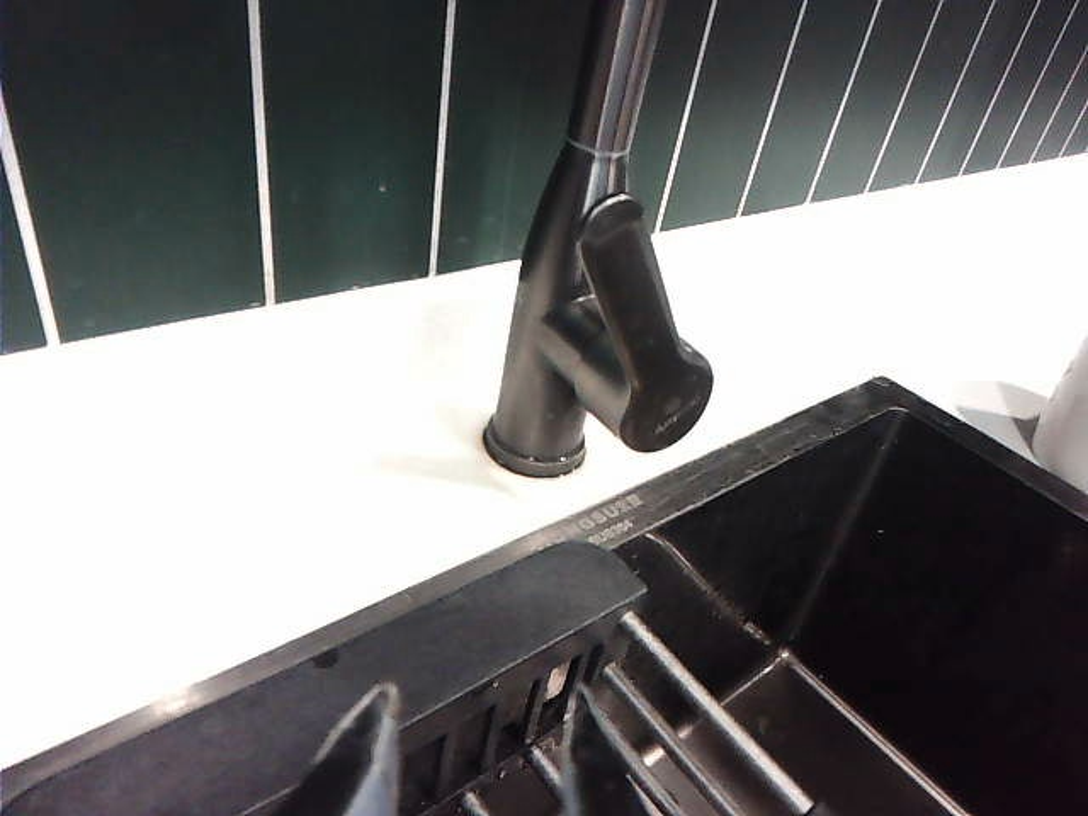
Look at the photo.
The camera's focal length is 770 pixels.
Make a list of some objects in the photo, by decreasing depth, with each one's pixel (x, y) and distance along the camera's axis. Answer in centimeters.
1. black sink: [888, 597], 47.5 cm
2. black faucet: [594, 328], 28.4 cm

